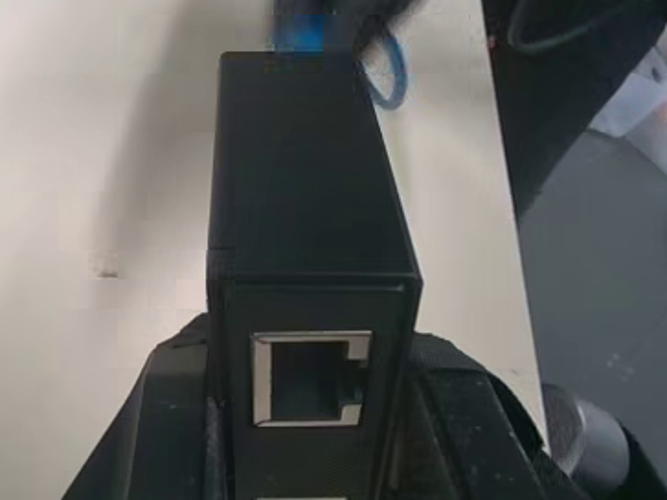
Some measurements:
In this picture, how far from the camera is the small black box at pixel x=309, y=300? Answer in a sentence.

Relative to the camera, the small black box at pixel x=309, y=300 sits at a depth of 7.2cm.

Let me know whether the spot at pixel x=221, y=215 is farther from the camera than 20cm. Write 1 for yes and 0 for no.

0

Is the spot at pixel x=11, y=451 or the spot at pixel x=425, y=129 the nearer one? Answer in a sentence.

Measured from the camera, the closer of the spot at pixel x=11, y=451 and the spot at pixel x=425, y=129 is the spot at pixel x=11, y=451.

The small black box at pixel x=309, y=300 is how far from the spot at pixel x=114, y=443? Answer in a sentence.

distance from the spot at pixel x=114, y=443 to the small black box at pixel x=309, y=300 is roughly 2.4cm

